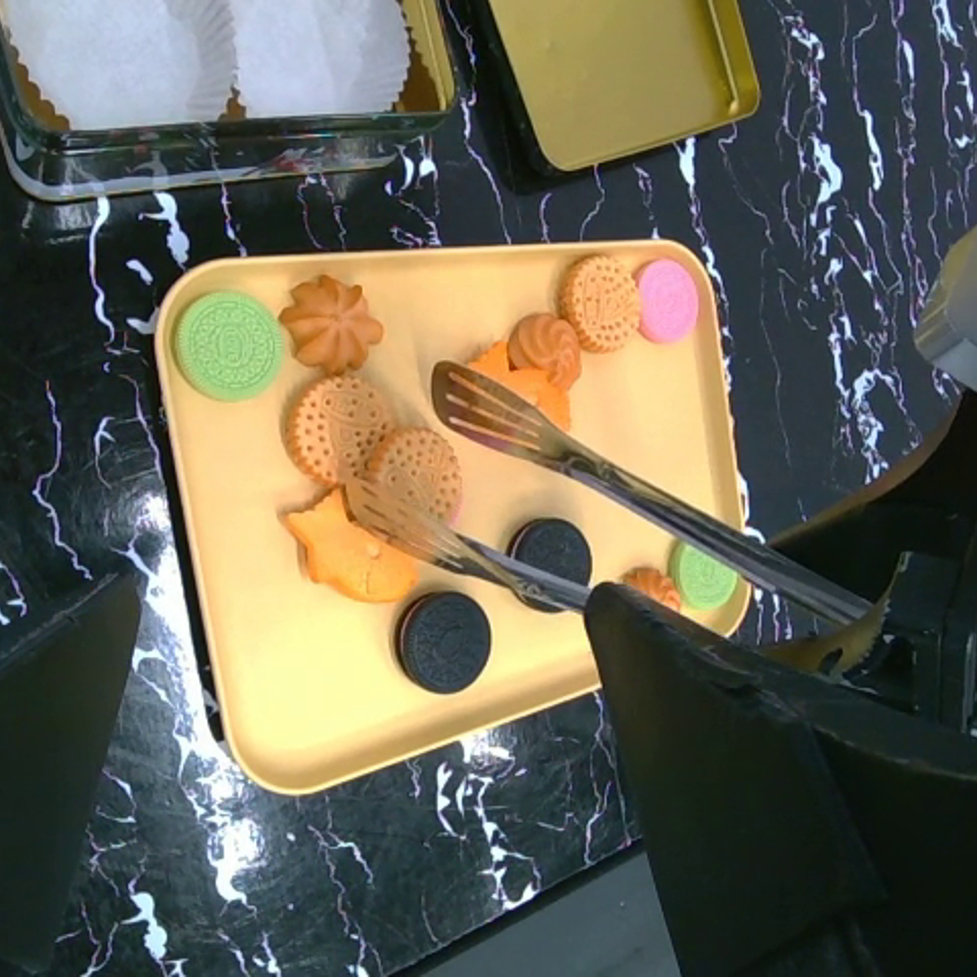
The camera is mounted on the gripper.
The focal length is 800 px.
Which half of the photo, right or left, would you crop off to get rid of the pink cookie seen at (x=670, y=300)?
Right.
To swap the pink cookie seen at (x=670, y=300) and the round orange cookie seen at (x=340, y=418), which way should someone at the camera slide the pink cookie seen at (x=670, y=300), left or right?
Left.
To back away from the yellow tray seen at (x=322, y=711), should the gripper move toward the right or left side of the image?
Right.
If I push the metal tin seen at (x=55, y=161) from its right side, will it move toward the centre or away from the centre of the photo?
Away from the centre.
